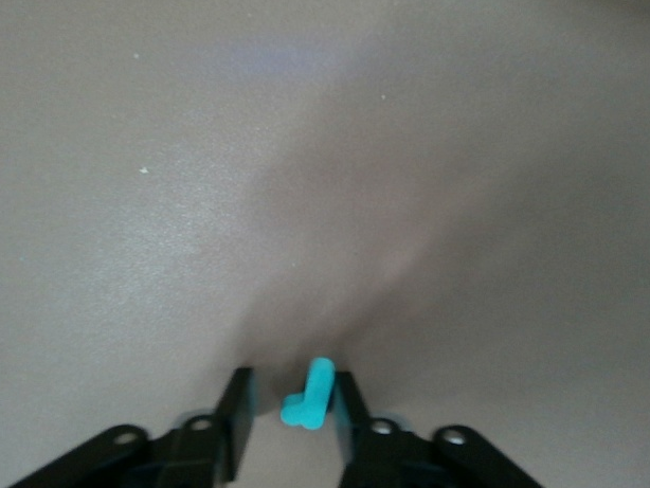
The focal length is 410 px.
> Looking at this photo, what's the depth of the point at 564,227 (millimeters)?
It's 143 millimeters away.
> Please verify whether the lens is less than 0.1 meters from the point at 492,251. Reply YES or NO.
NO
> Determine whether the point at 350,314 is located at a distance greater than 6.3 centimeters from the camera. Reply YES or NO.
YES
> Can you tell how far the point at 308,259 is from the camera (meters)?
Approximately 0.150 meters.
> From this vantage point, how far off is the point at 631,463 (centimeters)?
15.5 centimeters.
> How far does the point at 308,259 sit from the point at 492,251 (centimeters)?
The distance is about 6.6 centimeters.
